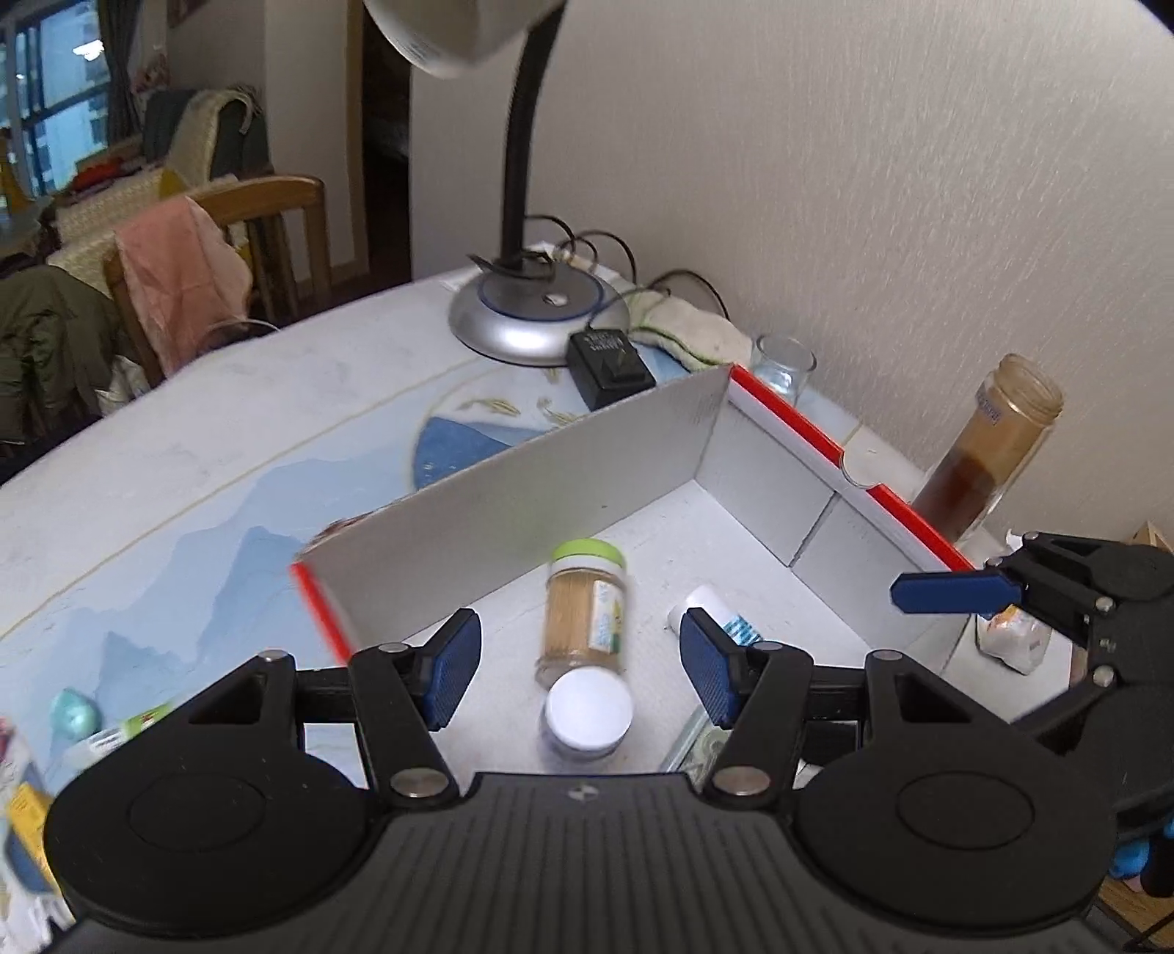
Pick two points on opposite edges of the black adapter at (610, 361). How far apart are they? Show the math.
Physical size: about 5.9 cm
Edge pixels: (573, 379), (636, 350)
Size in pixels = sqrt((636 - 573)^2 + (379 - 350)^2) = 69 px
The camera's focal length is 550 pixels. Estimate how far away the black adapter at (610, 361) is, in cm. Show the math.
Distance from the camera = focal length * physical size / size in pixels = 550 * 5.9 / 69 = 47.0 cm
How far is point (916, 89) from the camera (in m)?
0.333
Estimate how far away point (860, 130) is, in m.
0.400
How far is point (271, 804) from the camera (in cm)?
5.0
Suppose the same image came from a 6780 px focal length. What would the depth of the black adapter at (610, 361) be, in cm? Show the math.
Distance from the camera = focal length * physical size / size in pixels = 6780 * 5.9 / 69 = 579.7 cm
